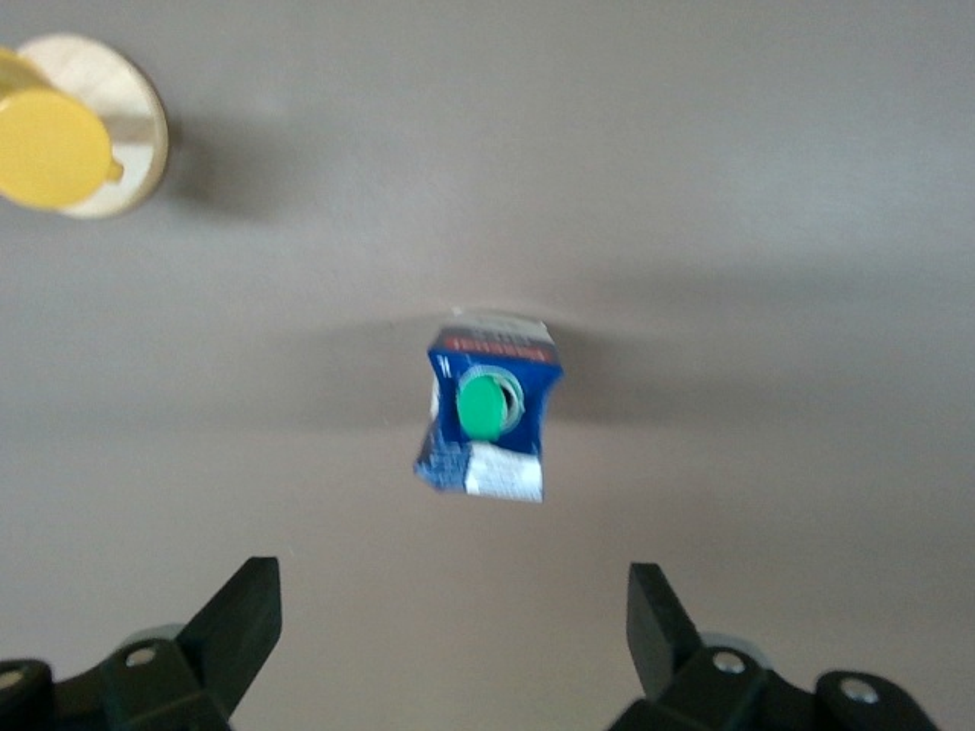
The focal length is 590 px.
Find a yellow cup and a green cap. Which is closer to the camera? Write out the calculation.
Yellow cup: at (55, 143), depth: about 32.7 cm
Green cap: at (482, 404), depth: about 29.3 cm
Comparison: 29.3 < 32.7
Closer: green cap
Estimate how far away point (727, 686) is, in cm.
9.9
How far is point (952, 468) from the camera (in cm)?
50.5
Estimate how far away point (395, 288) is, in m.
0.482
